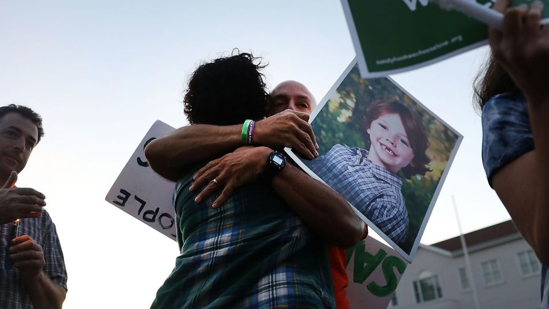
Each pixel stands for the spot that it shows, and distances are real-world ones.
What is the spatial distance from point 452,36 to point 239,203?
86 cm

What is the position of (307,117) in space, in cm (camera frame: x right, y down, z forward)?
(14, -16, 225)

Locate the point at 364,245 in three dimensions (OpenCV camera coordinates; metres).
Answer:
(0.47, 0.47, 2.72)

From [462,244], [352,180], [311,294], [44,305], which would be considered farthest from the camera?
[462,244]

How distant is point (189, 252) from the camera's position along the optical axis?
1622 millimetres

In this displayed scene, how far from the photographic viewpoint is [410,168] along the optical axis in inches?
107

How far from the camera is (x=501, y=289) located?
39.4m

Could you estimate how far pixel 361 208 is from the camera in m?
2.30

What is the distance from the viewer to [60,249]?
3.23m

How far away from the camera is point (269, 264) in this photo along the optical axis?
1533 mm

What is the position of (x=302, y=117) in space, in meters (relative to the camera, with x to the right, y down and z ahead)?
(0.11, -0.15, 2.11)

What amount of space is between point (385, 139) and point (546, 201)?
1.78 metres

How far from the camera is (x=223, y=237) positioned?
1593 millimetres

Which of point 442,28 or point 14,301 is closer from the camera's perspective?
point 442,28

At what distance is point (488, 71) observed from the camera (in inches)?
57.5

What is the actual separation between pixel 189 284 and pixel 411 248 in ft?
4.01

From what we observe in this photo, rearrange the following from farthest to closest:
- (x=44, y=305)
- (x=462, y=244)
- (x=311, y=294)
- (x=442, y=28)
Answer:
1. (x=462, y=244)
2. (x=44, y=305)
3. (x=311, y=294)
4. (x=442, y=28)

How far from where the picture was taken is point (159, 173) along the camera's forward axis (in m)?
2.02

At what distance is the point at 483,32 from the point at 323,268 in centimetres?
93

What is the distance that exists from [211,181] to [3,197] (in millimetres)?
1443

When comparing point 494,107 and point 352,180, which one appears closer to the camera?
point 494,107

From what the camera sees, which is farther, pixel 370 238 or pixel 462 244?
pixel 462 244

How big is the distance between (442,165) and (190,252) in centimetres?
174
